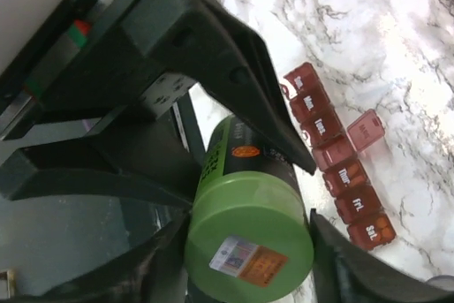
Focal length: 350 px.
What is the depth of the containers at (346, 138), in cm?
34.8
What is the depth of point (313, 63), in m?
0.385
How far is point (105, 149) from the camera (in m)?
0.151
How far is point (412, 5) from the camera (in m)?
0.342
